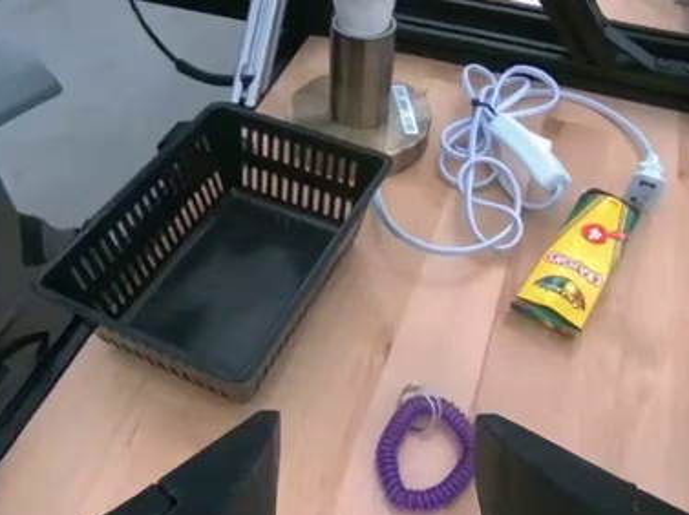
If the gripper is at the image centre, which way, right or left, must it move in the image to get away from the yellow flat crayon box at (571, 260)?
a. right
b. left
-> b
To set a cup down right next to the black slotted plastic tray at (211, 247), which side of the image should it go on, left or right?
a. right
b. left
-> b
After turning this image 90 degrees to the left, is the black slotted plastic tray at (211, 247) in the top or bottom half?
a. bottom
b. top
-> a
